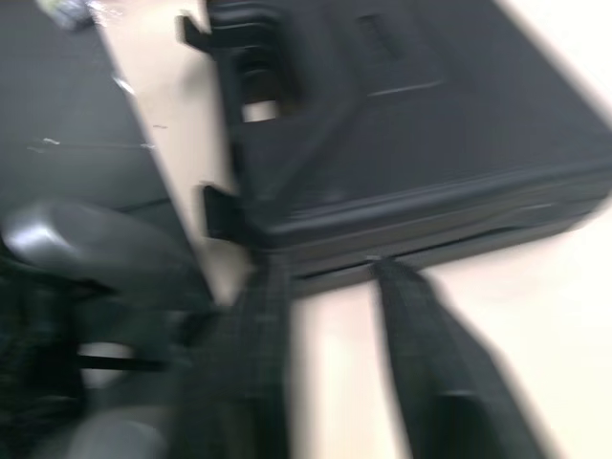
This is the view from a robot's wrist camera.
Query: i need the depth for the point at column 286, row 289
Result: I'd say 77 mm.
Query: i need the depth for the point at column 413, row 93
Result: I'd say 182 mm.
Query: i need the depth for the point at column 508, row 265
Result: I'd say 197 mm.
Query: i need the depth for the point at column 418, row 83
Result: I'd say 185 mm.
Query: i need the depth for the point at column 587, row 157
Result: I'd say 161 mm.
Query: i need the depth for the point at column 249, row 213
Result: I'd say 152 mm.
